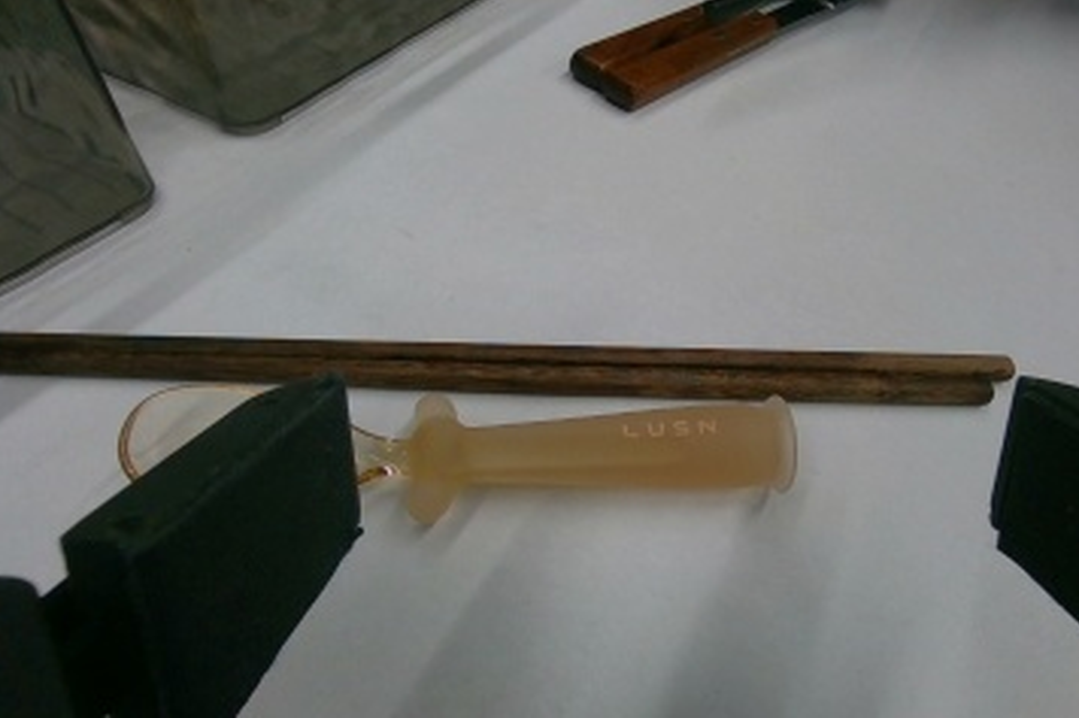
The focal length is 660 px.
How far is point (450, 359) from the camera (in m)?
0.158
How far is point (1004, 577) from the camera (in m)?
0.143
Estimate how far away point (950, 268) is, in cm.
20.7
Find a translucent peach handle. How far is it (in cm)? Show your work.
Position in the image: (707, 446)
Opposite edges: (407, 460), (795, 460)
Size in pixels = 795 - 407 = 388 px
Physical size ≈ 8.0 cm
Distance from the camera = focal length × physical size / size in pixels = 660 × 8.0 / 388 = 13.6 cm
